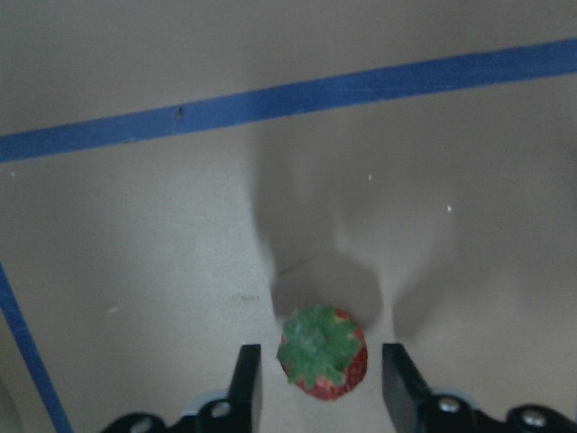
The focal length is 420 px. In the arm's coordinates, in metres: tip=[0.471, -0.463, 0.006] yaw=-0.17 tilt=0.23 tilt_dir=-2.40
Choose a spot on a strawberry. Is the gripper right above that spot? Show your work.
Strawberry: at (321, 354)
Spot straight below the gripper: (321, 368)
Offset right in the picture ~ 0.001 m
Offset up in the picture ~ 0.019 m
Picture right, in the arm's axes = (cos(yaw), sin(yaw)) = (cos(-0.17), sin(-0.17)) = (0.986, -0.169)
Picture up, in the arm's axes = (-sin(yaw), cos(yaw)) = (0.169, 0.986)
Move = offset right * picture right + offset up * picture up = 0.001 * (0.986, -0.169) + 0.019 * (0.169, 0.986) = (0.004, 0.019) m
Goal = tip + move = (0.471, -0.463) + (0.004, 0.019) = (0.475, -0.444) m
Length of the move = sqrt(0.004**2 + 0.019**2) = 0.019 m
Lined up (within 0.02 m)? 0.019 < 0.02, so yes
